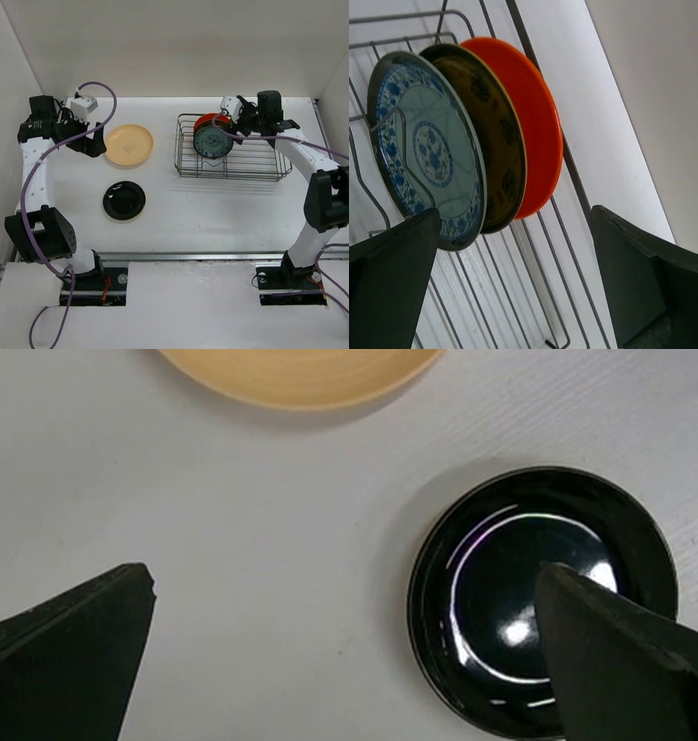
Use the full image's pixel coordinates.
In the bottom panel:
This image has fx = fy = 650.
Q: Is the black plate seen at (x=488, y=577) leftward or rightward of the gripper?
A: Confirmed: right.
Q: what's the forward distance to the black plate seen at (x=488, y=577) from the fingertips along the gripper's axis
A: About 4.4 in, forward only.
